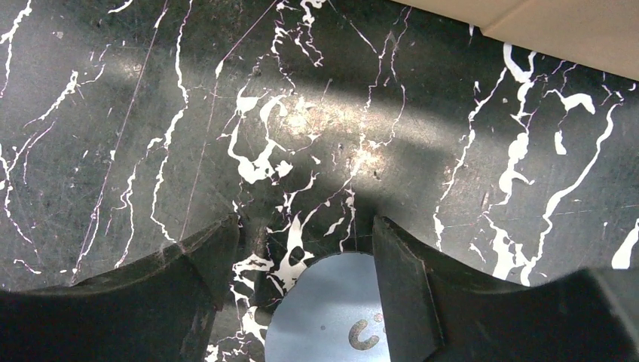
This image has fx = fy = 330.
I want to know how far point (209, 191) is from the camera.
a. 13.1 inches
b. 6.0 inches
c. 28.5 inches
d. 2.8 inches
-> b. 6.0 inches
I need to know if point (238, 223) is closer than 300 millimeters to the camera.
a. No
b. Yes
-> b. Yes
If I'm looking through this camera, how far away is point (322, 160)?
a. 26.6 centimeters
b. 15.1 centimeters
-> b. 15.1 centimeters
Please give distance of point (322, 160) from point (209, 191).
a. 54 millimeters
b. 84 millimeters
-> a. 54 millimeters
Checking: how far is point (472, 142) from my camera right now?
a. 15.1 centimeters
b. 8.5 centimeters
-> a. 15.1 centimeters
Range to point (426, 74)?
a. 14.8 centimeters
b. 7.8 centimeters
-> a. 14.8 centimeters
